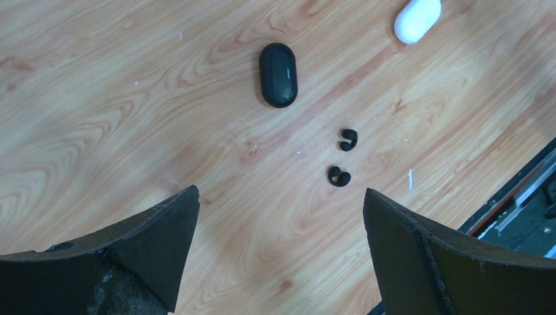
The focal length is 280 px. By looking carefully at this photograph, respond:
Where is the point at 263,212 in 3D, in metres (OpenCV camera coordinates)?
(-0.023, 0.060, 0.328)

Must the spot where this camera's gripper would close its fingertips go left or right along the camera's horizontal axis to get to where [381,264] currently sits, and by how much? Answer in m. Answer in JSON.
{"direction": "right", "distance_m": 0.043}

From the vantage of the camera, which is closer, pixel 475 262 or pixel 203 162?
pixel 475 262

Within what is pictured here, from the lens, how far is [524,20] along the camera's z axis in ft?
1.311

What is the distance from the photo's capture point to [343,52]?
333 millimetres

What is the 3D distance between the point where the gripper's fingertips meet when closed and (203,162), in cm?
17.7

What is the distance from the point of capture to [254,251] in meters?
0.331

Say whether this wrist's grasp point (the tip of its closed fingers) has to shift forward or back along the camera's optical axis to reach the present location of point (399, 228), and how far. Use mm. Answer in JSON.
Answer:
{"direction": "back", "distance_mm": 47}

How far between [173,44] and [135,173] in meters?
0.136

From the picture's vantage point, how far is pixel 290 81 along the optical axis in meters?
0.297

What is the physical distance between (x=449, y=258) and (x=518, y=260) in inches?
0.56

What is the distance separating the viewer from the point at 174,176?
29.9 centimetres

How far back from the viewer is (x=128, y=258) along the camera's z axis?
7.9 cm

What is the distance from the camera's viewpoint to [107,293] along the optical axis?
0.070 m

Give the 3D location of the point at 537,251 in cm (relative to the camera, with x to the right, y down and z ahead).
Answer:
(40.9, 14.7, 45.1)

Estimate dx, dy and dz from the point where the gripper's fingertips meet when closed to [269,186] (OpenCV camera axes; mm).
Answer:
(-14, 13, 178)

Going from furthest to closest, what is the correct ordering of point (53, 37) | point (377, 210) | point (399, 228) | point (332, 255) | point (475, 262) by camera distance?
1. point (332, 255)
2. point (53, 37)
3. point (377, 210)
4. point (399, 228)
5. point (475, 262)

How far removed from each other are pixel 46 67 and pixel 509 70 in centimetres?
56.3

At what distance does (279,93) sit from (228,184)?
11.4 centimetres

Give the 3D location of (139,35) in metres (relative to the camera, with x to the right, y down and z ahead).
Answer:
(-0.141, -0.123, 0.275)

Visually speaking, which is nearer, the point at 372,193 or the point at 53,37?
the point at 372,193

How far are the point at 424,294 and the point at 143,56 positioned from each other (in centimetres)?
30.1

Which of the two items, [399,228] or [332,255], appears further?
[332,255]

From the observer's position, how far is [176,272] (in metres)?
0.116

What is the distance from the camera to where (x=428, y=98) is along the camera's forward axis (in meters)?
0.371

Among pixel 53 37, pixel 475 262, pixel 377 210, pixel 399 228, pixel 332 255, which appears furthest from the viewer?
pixel 332 255

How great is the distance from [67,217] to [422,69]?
1.438 feet
